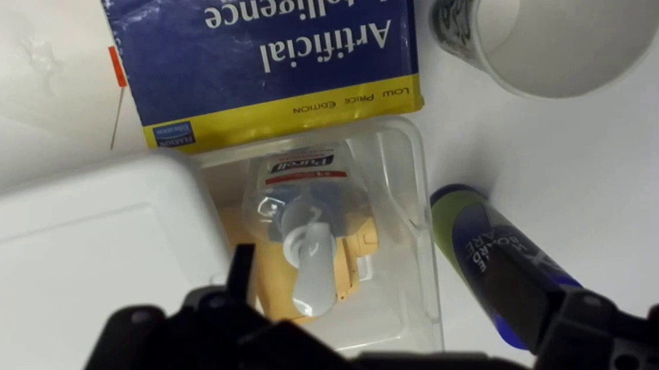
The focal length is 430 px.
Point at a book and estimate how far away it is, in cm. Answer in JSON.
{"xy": [251, 70], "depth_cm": 27.0}
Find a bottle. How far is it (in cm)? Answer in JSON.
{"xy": [305, 204], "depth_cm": 21.3}
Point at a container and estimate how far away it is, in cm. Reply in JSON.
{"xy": [386, 319], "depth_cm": 39.0}
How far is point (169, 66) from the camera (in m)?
0.27
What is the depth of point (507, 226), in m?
0.29
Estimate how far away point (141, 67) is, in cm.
26.8
